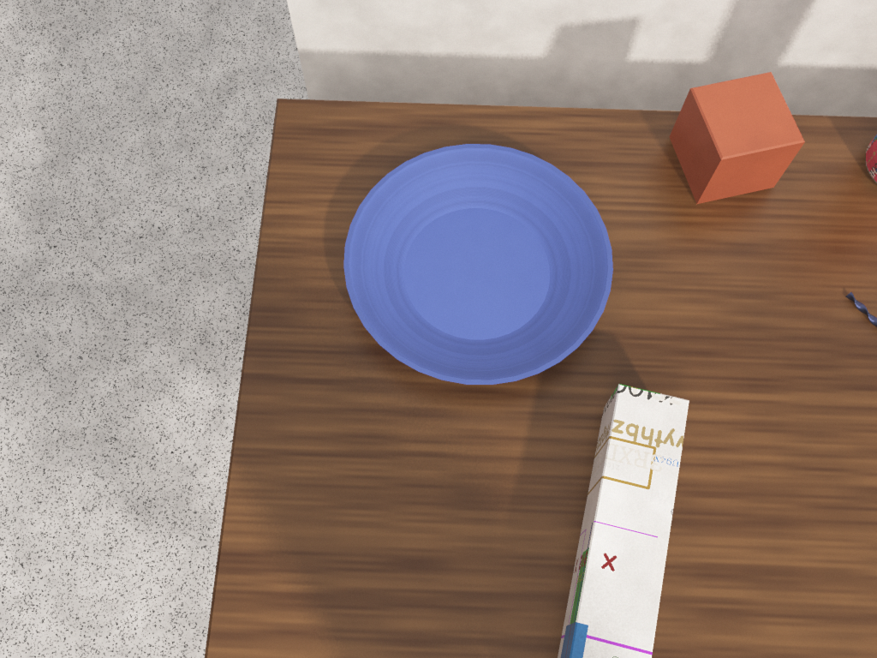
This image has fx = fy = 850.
Checking: how far is the plate located at [478, 264] from the surface at [297, 60] (centimeters)? Just the number. 116.9
Checking: how far is the block located at [735, 137] from the surface at [757, 84] (centimeters)? Just the number. 4.3
Checking: how far is the surface at [213, 344] from the surface at [427, 299] (centimeters)? Just the number. 90.8
Checking: how far is the surface at [610, 446] from the surface at [378, 570] (centimeters)? Just the number. 14.4
Is the surface at [610, 446] further away from the camera than the plate located at [478, 264]? Yes or no? no
Which is farther from the spot the photo was taken from, the surface at [297, 60] or the block located at [735, 137]? surface at [297, 60]
